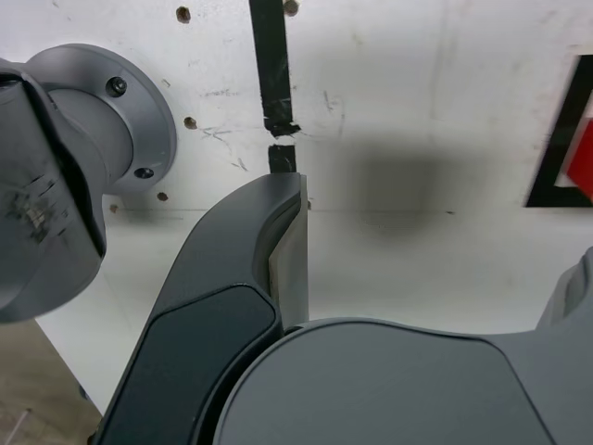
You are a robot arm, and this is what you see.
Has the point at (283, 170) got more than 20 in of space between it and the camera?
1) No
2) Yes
1) No
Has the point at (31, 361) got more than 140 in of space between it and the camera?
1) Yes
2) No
2) No
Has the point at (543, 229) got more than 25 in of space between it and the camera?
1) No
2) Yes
1) No
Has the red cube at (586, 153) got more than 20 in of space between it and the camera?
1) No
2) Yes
1) No
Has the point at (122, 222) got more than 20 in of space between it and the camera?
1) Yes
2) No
2) No
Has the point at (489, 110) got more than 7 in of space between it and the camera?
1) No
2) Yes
2) Yes
